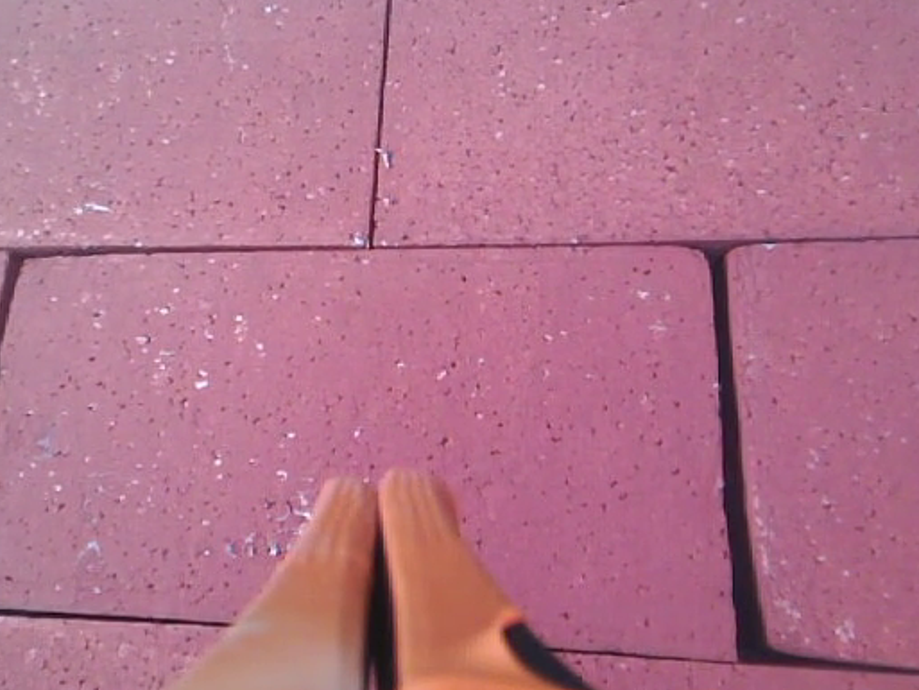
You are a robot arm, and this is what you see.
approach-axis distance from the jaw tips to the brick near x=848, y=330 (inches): 5.2
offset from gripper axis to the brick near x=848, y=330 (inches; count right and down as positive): 5.3, 0.9
